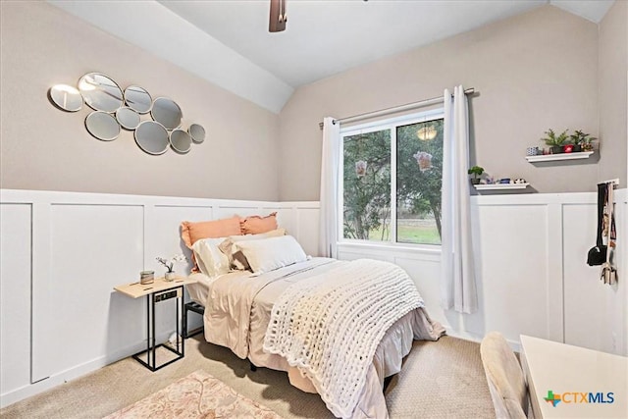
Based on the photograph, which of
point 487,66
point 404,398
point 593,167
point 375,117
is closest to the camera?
point 404,398

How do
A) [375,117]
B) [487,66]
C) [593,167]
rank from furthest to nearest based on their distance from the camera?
1. [375,117]
2. [487,66]
3. [593,167]

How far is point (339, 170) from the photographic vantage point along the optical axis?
346cm

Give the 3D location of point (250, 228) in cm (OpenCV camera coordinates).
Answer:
(-71, 21, 311)

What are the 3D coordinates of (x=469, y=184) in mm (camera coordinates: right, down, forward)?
(1435, -226, 2553)

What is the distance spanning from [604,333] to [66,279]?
3867mm

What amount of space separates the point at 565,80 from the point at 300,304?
267 centimetres

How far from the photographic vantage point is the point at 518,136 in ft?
7.80

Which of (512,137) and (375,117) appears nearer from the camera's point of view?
(512,137)

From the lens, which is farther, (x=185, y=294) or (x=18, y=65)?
(x=185, y=294)

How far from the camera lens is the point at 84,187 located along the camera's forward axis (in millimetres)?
2131

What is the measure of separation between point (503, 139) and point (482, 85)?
54cm

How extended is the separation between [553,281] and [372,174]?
6.36 ft

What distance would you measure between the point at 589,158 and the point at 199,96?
138 inches

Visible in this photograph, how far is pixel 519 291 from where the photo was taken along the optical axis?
233 cm

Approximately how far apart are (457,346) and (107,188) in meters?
3.25

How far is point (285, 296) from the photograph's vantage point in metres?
1.83

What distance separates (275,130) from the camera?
13.0 ft

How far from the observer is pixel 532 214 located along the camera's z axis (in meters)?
2.26

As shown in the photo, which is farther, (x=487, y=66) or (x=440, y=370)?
(x=487, y=66)

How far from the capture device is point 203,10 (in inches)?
91.7

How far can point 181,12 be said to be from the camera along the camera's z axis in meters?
2.36

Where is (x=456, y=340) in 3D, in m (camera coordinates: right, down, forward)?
(1.31, 1.20, 2.53)
